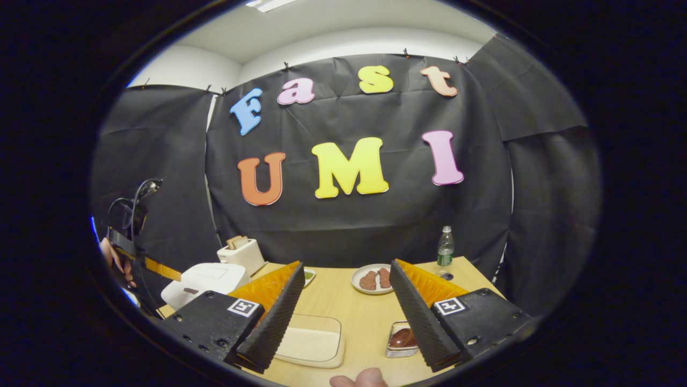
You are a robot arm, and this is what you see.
Can you tell how far pixel (347, 295) is from the camera?
(A) 25.2 cm
(B) 52.0 cm
(B) 52.0 cm

Does the camera see pixel (408, 95) from a shorter distance than pixel (276, 289)?
(A) Yes
(B) No
(B) No

How far does pixel (269, 263) lie from the point of view of this shot?
(A) 20.4 cm
(B) 81.4 cm
(C) 40.8 cm
(D) 10.2 cm
(B) 81.4 cm

From this vantage point, how far off is pixel (276, 149)?
(A) 41.9 cm
(B) 88.3 cm
(C) 19.9 cm
(D) 186.1 cm
(B) 88.3 cm

What's the depth of pixel (254, 199) in this frame?
(A) 88.5 cm
(B) 130.8 cm
(A) 88.5 cm

If I drew a straight line from pixel (276, 149) to pixel (408, 95), how long would it be?
(A) 38.5 cm
(B) 83.8 cm
(B) 83.8 cm

Let me know the depth of pixel (330, 149).
(A) 44.3 cm
(B) 166.4 cm
(C) 85.8 cm
(C) 85.8 cm

